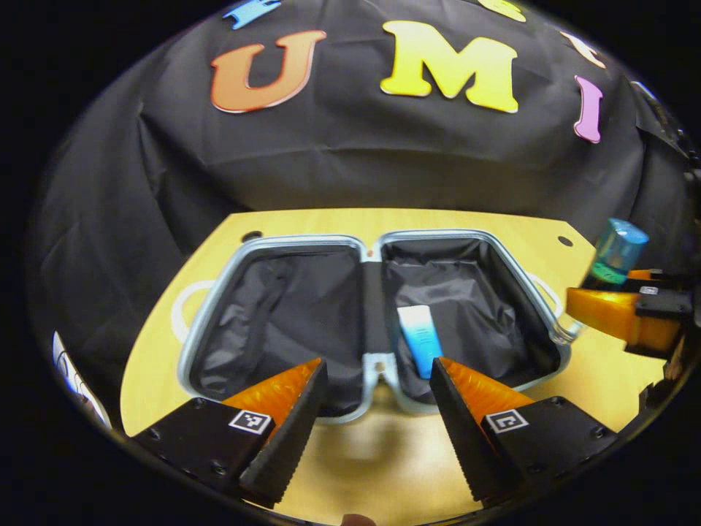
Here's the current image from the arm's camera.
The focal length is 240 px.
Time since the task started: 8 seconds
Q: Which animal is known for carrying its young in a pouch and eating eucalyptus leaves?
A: The koala carries its young in a pouch and eats eucalyptus leaves.
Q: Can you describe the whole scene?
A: An open two-part case with a dark lining sits on a light wooden table, and a blue and white item lies in its right half. Two black and orange gripper fingers reach in from the bottom, and another orange gripper on the right is next to an item with a blue top. Behind the table hangs a black cloth decorated with bright letters.
Q: the depth at pixel (487, 171)? Answer in centimeters. Round it. Just the number.
A: 48
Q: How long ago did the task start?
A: 8 seconds ago
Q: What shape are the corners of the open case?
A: The corners of the case are rounded.
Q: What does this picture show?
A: A wide-angle view from a gripper shows an open case on a wooden table, with colourful letters on a dark cloth behind it.
